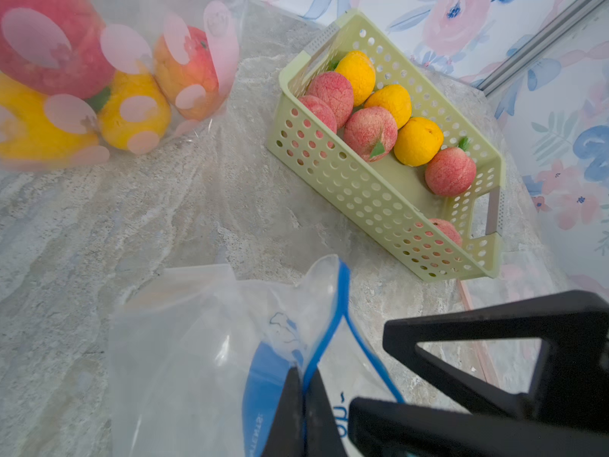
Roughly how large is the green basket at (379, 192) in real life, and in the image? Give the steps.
Real size ≈ 29.8 cm
Edge pixels: (294, 58), (498, 267)
Size in pixels = √((498 − 294)² + (267 − 58)²) = 292 px
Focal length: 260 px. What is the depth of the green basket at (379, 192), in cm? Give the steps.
Distance from the camera = focal length × real size / size in pixels = 260 × 29.8 / 292 = 26.5 cm
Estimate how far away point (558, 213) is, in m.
0.57
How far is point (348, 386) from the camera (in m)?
0.25
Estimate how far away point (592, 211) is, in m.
0.53
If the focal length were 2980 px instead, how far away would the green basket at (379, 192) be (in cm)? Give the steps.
Distance from the camera = focal length × real size / size in pixels = 2980 × 29.8 / 292 = 304.1 cm
